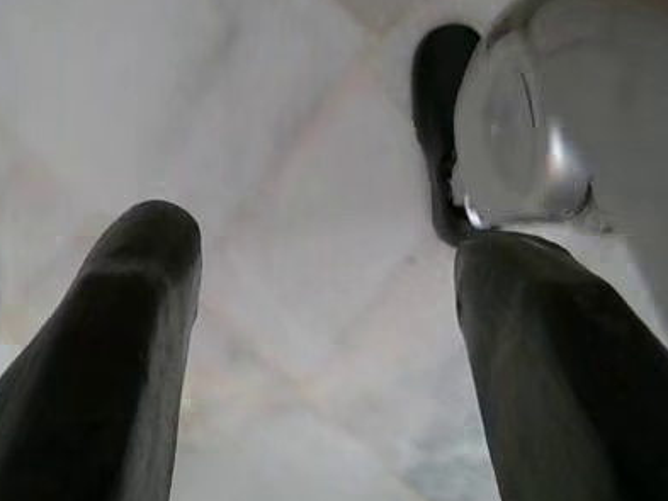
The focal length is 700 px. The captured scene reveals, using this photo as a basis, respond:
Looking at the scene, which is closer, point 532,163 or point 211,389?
point 532,163

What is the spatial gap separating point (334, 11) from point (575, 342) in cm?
55.7

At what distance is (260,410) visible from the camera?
26.57 inches

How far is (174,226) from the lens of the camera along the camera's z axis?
0.308 feet

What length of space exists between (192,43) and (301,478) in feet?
1.41

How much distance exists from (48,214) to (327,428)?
1.098 ft

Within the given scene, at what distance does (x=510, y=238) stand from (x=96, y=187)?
0.58m

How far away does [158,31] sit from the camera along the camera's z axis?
1.922 feet

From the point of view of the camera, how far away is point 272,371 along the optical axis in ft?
2.18

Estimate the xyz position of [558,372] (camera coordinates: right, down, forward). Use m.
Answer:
(0.022, 0.012, 0.071)

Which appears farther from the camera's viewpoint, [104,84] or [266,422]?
[266,422]

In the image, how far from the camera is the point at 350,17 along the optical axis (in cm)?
58.6

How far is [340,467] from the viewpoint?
2.265 feet

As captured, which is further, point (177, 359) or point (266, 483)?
point (266, 483)

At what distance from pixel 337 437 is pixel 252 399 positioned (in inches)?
3.53

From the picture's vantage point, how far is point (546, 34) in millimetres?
259

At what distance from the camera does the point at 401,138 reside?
0.61 meters

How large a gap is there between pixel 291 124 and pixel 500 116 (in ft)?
1.07

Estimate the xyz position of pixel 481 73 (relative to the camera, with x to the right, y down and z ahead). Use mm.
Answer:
(70, -85, 333)

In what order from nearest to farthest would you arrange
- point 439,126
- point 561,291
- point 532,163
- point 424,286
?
point 561,291 → point 532,163 → point 439,126 → point 424,286

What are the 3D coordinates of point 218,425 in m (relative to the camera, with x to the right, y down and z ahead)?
(-0.114, 0.170, 0.679)

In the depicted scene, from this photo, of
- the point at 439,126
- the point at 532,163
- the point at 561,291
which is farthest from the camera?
the point at 439,126

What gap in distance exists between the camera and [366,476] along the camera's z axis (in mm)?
693
